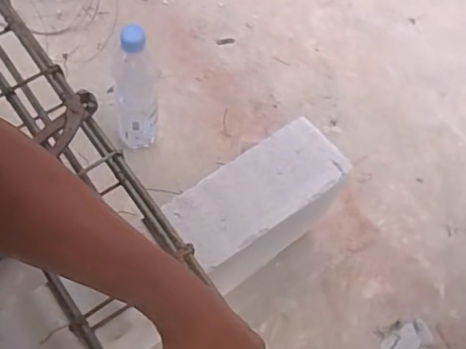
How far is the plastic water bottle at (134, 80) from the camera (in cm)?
76.4
